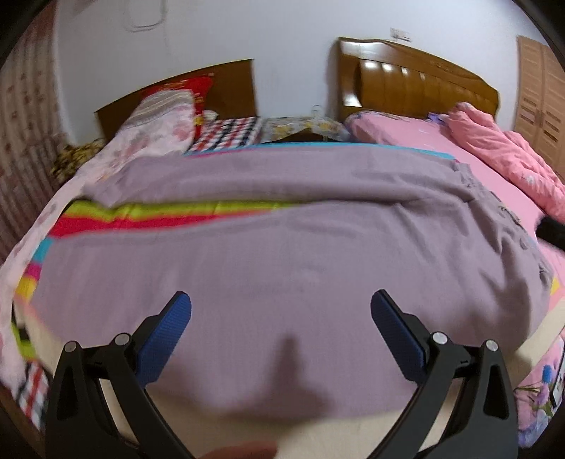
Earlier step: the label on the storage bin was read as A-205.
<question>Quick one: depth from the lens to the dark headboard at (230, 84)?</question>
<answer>127.1 centimeters.</answer>
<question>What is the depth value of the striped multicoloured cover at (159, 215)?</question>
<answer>31.1 centimeters.</answer>
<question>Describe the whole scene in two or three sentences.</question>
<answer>A large plain greyish-mauve cloth is spread over a bed, with brightly striped fabric showing around its edges. Two wooden headboards stand at the back against a pale wall, with a patterned curtain on the left and pink fabric on the right. Two dark gripper jaws with blue pads reach in from the bottom of the view.</answer>
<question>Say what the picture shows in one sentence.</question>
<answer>A two-jawed gripper with blue pads is held in front of a bed covered by a large greyish-mauve cloth in a bedroom.</answer>
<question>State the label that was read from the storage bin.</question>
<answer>A-205</answer>
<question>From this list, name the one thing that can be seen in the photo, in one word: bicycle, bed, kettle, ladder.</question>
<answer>Bed</answer>
